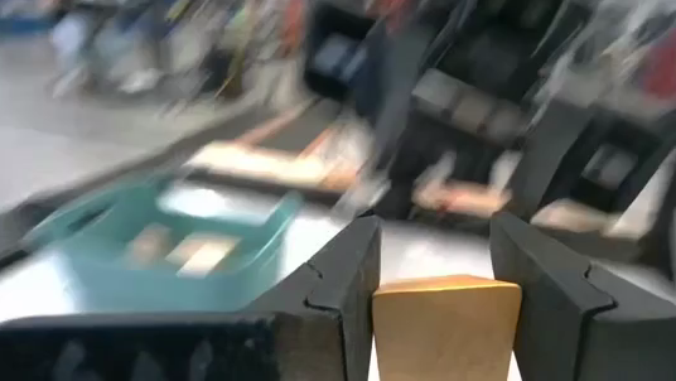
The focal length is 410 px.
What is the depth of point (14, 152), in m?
2.895
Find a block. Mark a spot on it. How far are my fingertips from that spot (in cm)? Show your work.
Where the fingertips would meet: pixel (437, 229), depth: about 11.0 cm
Block: pixel (444, 317), depth: about 8.2 cm
Forward = object depth - fingertip depth = 8.2 - 11.0 = -2.8 cm
Right of the fingertips: about -0.1 cm
Down from the fingertips: about 1.3 cm
Total distance = sqrt(forward^2 + right^2 + down^2) = sqrt((-2.8)^2 + (-0.1)^2 + 1.3^2) = 3.1 cm
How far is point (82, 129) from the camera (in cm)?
346.2
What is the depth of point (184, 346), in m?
0.035
